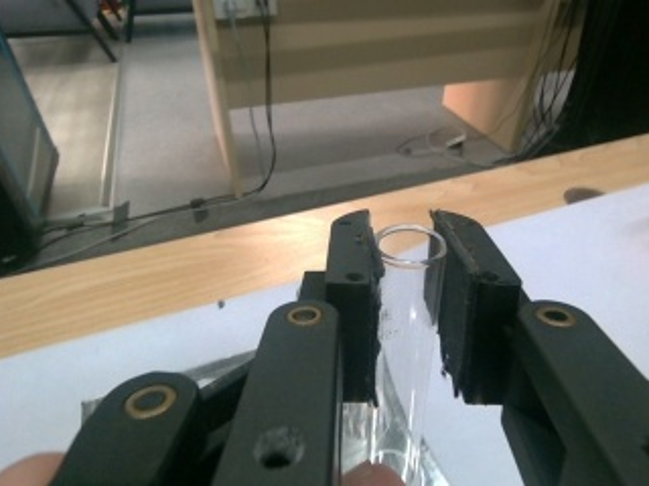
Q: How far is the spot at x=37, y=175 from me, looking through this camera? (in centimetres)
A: Roughly 147.4 centimetres.
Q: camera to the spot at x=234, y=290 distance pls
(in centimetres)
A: Looks like 32.6 centimetres.
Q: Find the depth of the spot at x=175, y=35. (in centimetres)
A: Around 341.0 centimetres.
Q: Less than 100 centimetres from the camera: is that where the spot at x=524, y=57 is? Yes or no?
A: No.
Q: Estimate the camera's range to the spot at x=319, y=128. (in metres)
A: Looks like 2.053 metres.
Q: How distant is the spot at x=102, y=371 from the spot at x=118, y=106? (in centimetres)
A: Straight line: 240.2 centimetres.
